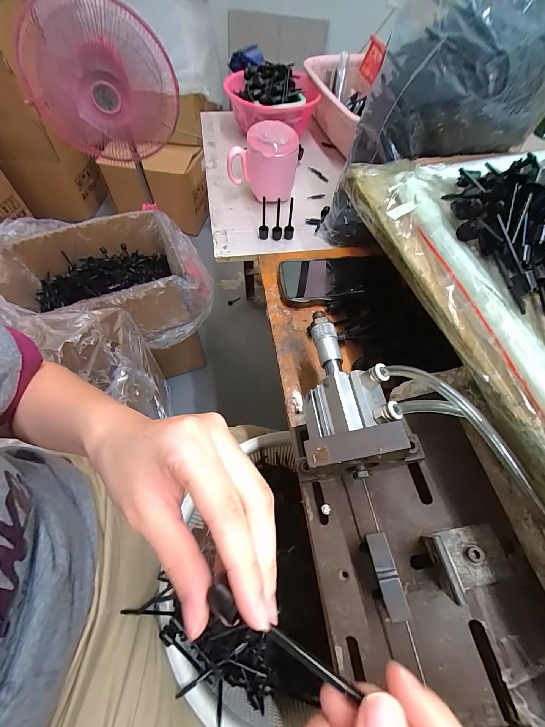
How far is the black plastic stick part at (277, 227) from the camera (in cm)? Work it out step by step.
Endpoints: (279, 198), (276, 241)
Real size ≈ 6.4 cm
Size in pixels = √((279 - 276)² + (241 - 198)²) = 43 px
Focal length ≈ 300 px
Distance = focal length × real size / size in pixels = 300 × 6.4 / 43 = 44.7 cm
